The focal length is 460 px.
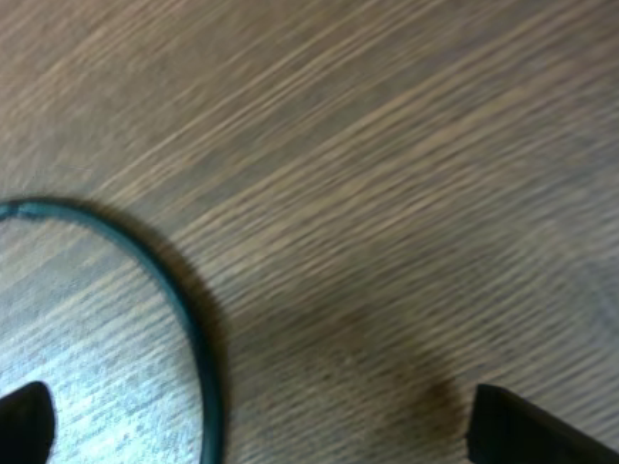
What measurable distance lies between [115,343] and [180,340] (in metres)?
0.020

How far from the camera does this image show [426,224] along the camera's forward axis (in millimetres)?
116

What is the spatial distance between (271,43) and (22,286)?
0.340 feet

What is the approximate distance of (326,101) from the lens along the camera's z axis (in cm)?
12.4

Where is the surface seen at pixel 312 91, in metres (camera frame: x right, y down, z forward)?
(0.000, -0.038, 0.125)

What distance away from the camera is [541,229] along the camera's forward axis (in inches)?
4.39

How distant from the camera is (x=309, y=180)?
122 millimetres

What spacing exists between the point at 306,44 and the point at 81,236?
8.5 cm

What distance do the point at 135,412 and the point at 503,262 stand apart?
0.102 m

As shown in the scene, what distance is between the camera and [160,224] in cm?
12.8

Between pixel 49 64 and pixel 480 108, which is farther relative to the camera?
pixel 49 64

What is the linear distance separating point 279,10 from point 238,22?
1.2 centimetres

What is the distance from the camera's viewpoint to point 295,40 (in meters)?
0.128

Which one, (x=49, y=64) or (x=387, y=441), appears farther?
(x=49, y=64)

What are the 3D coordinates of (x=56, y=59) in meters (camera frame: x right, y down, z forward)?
(-0.081, -0.055, 0.141)

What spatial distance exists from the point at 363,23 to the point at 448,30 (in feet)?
0.072

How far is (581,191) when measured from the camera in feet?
0.365

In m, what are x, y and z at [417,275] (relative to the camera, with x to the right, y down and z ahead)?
(0.026, 0.011, 0.115)

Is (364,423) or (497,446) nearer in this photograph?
(497,446)

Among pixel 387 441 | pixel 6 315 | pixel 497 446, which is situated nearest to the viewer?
pixel 497 446

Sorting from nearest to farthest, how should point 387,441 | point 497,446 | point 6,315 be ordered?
point 497,446, point 387,441, point 6,315

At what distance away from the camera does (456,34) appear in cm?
12.1

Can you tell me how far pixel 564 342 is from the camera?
10.8 cm
